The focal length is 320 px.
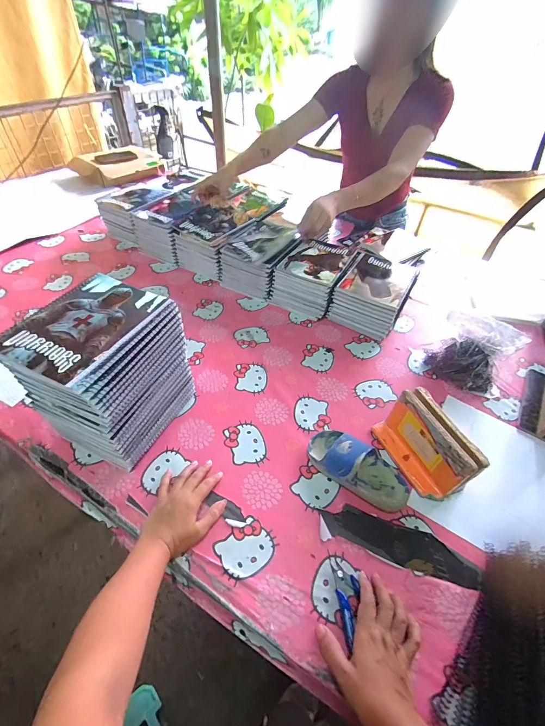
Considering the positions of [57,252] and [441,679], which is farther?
[57,252]

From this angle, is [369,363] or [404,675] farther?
[369,363]

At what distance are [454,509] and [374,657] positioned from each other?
0.858 ft

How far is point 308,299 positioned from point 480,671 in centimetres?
71.4

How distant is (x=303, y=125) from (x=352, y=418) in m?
1.00

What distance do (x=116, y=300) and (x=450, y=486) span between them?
0.61 meters

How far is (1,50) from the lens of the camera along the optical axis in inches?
58.16

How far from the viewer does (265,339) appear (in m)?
0.79

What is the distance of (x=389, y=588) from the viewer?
454 mm

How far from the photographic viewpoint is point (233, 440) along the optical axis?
60.4cm

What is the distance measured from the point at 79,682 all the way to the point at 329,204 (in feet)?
3.09

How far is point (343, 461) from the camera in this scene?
53.0 cm

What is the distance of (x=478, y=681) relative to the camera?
385 mm

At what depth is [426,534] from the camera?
1.658 feet

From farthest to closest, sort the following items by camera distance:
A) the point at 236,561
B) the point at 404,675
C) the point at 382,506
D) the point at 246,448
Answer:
the point at 246,448 > the point at 382,506 > the point at 236,561 > the point at 404,675

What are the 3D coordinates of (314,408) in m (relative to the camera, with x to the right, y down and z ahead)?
(0.085, 0.094, 0.661)

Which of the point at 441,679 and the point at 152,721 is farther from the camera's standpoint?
the point at 152,721

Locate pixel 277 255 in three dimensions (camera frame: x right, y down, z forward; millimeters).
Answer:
(13, -281, 839)

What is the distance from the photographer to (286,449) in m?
0.59

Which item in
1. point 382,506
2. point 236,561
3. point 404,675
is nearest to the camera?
point 404,675

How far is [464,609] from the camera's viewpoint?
43.9cm

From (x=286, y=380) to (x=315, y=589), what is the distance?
382 millimetres

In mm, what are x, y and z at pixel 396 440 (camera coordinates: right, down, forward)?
(232, 146, 601)
